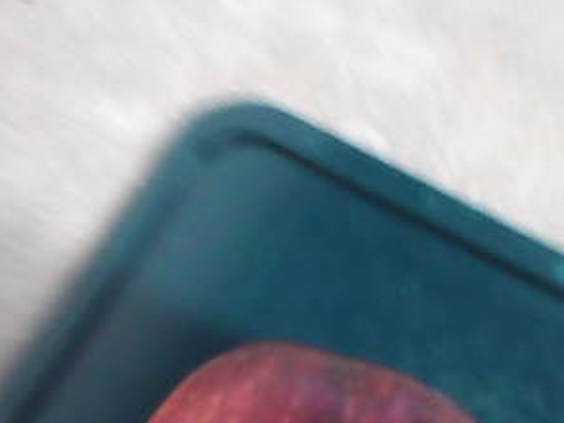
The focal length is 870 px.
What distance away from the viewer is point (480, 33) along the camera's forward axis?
1.013 feet

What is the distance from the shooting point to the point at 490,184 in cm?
28.2

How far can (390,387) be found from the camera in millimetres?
116

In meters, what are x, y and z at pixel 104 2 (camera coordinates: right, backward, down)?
(-0.061, -0.308, -0.071)

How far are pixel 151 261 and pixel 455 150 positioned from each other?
10.6cm

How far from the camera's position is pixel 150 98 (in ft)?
0.957

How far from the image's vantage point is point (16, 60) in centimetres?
29.6

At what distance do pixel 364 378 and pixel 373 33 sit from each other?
0.209m

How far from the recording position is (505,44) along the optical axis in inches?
12.09

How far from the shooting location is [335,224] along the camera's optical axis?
0.269 meters

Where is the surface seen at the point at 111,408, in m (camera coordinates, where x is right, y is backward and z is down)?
(-0.048, -0.242, 0.056)

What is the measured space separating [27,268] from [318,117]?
0.342 ft

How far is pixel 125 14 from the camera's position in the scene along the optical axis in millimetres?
306

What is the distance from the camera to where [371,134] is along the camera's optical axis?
0.289m

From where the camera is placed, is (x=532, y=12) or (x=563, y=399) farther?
(x=532, y=12)

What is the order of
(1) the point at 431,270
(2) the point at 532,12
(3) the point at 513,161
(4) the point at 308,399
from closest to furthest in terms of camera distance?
(4) the point at 308,399, (1) the point at 431,270, (3) the point at 513,161, (2) the point at 532,12

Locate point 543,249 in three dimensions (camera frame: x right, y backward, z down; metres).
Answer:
(0.080, -0.263, 0.012)

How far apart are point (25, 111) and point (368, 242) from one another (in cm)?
11.8

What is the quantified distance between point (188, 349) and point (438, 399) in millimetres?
141

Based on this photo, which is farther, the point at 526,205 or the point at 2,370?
the point at 526,205

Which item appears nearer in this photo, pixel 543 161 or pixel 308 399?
pixel 308 399

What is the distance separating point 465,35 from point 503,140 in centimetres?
4.3

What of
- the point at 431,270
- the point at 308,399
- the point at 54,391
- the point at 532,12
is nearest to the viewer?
the point at 308,399
